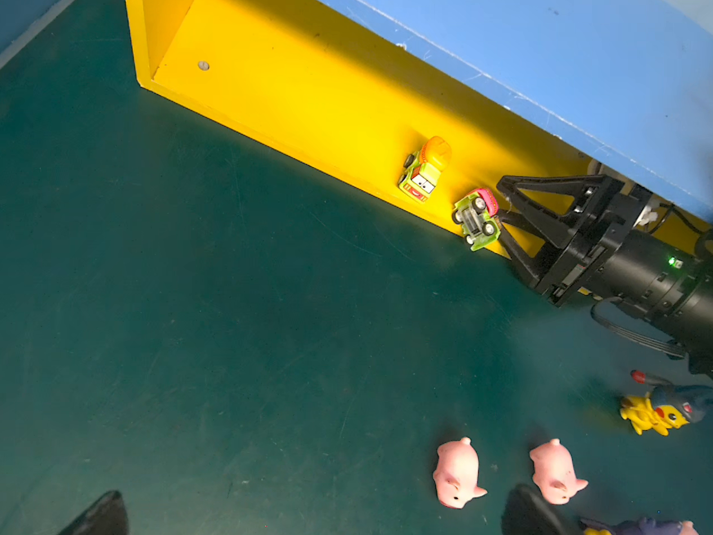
Input: Which way, left or right, should a helper shove the pink-topped green car @ (x=475, y=220), as seen by the camera, so the gap between it and the gripper grows?
Output: right
Input: After a pan to centre the pink-topped green car @ (x=475, y=220) that goes twice as far as needed, on which side of centre does the pink-topped green car @ (x=475, y=220) end up, right or left?
Output: left
